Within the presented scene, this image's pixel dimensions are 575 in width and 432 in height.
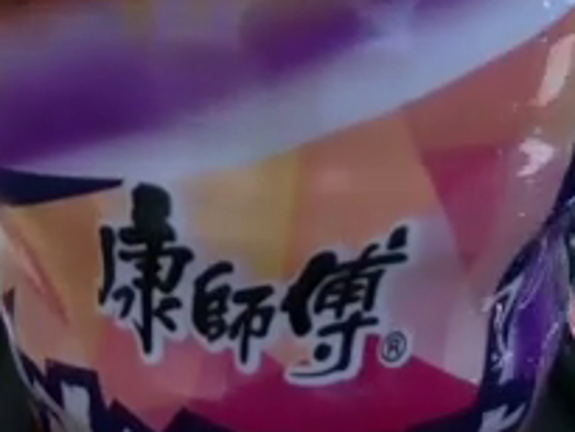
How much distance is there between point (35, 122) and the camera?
0.07 m

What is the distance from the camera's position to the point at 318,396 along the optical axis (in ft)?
0.24

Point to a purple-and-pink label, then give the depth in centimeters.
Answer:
(256, 368), 7.1 centimeters

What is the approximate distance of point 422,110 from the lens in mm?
64

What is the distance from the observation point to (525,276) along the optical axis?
0.07 m

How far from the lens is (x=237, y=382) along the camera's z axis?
72 mm

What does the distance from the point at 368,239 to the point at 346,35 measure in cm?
1.5

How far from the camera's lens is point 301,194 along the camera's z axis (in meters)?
0.07

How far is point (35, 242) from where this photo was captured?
7.2 centimetres

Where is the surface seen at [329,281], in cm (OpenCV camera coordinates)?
(0.3, 0.5, 6.9)

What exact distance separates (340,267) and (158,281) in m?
0.01

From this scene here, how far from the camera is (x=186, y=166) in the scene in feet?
0.21

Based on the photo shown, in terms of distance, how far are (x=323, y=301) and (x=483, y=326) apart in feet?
0.05

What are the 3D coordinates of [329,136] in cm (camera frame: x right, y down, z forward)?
(0.3, -0.5, 6.4)

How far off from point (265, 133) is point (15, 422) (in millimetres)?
45
